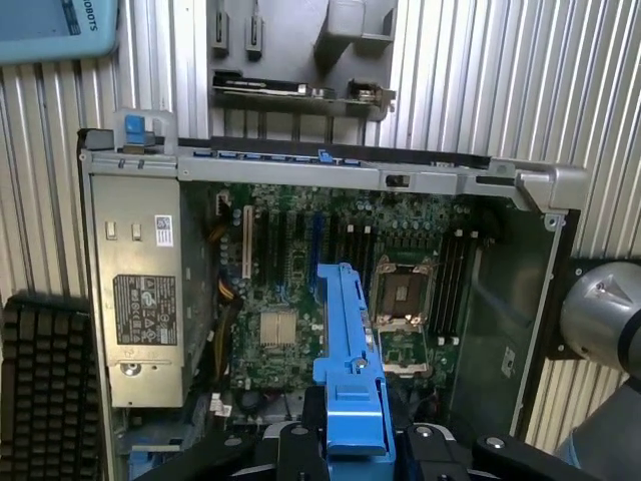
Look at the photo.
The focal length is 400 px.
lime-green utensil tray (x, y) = Not found.
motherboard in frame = Yes.
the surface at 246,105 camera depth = 45 centimeters.
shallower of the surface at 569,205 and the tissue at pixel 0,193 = Not found.
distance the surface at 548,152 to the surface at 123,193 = 49 centimeters.
